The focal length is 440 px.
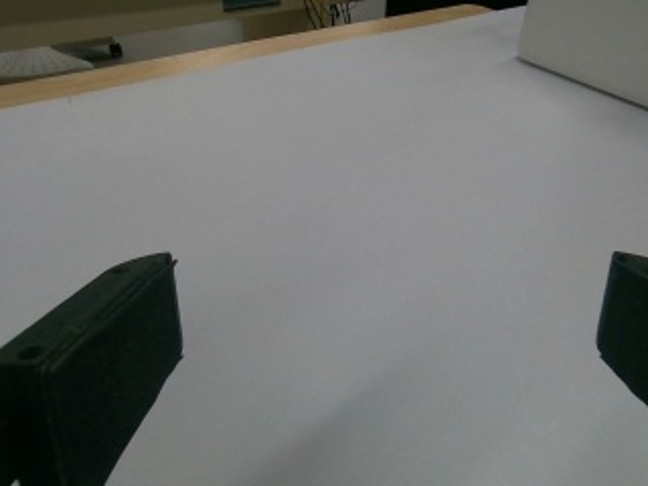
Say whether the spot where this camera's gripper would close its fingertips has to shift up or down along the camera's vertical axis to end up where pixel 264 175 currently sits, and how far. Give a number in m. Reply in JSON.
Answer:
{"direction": "up", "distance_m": 0.048}

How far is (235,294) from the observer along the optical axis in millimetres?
195

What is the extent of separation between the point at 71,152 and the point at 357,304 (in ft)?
0.671

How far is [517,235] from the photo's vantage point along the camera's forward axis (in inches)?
9.13

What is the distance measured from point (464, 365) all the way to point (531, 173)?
0.534 feet

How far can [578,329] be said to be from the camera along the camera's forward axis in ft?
0.612

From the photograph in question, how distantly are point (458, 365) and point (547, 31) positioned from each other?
364mm

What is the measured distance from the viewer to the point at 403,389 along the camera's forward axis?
16.3cm

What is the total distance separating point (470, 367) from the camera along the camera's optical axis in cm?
17.1

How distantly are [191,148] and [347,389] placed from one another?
190 mm

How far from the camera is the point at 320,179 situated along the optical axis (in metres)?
0.264

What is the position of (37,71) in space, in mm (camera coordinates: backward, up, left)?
(-1531, 584, 976)

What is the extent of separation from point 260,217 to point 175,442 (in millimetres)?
120

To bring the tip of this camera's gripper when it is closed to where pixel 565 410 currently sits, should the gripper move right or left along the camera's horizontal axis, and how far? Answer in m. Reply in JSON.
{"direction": "right", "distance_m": 0.075}

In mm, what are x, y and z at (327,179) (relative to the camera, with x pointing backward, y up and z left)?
(-264, 38, -2)

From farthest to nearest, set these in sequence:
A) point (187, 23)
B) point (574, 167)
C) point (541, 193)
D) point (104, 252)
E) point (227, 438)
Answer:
1. point (187, 23)
2. point (574, 167)
3. point (541, 193)
4. point (104, 252)
5. point (227, 438)

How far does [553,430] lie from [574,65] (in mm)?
359

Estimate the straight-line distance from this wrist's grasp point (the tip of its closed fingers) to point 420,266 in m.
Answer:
0.105

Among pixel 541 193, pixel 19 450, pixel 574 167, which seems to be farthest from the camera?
pixel 574 167

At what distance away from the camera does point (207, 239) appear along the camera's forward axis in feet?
0.725

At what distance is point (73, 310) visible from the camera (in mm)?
69

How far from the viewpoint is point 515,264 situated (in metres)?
0.216

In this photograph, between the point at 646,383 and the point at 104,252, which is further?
the point at 104,252

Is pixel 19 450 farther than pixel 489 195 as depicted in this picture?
No

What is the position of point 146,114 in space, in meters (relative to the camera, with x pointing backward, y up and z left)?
(-0.315, 0.091, 0.125)

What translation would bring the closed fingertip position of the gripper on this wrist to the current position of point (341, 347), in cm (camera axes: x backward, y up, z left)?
(-6.4, -3.4, 0.7)

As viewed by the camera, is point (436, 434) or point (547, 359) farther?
point (547, 359)
